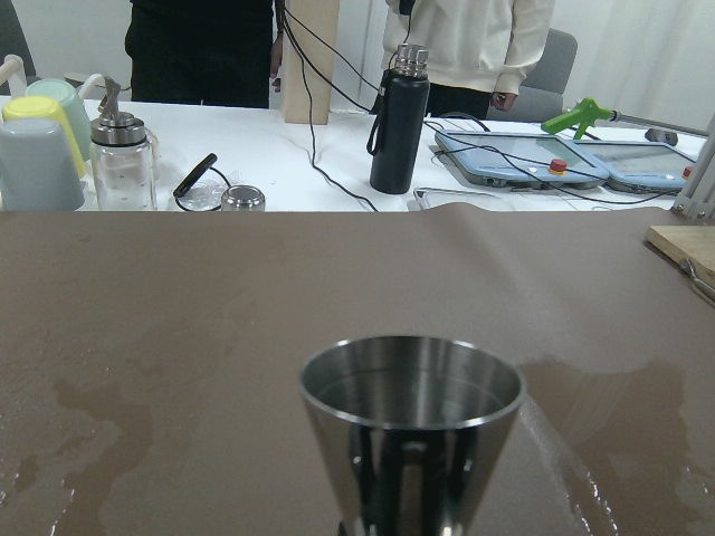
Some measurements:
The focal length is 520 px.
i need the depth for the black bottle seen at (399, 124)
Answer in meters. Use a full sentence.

Along the camera's viewing axis, the black bottle seen at (399, 124) is 0.804 meters out.

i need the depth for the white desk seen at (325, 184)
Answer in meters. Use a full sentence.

Along the camera's viewing axis, the white desk seen at (325, 184) is 0.862 meters out.

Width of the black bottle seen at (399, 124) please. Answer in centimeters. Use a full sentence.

The physical width of the black bottle seen at (399, 124) comes out to 7.0 centimeters.

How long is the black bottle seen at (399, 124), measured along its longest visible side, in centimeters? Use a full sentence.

The actual length of the black bottle seen at (399, 124) is close to 22.9 centimeters.

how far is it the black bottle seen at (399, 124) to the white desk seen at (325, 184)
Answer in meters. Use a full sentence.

From the black bottle seen at (399, 124) to the white desk seen at (325, 184) it is 0.156 meters.

